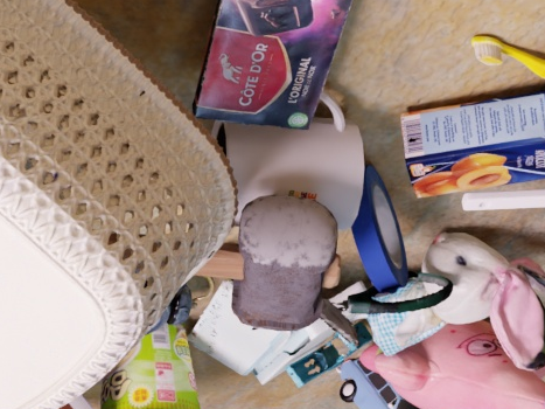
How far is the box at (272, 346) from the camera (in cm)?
93.0
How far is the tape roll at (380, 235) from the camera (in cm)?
78.1
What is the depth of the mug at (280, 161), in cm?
70.7
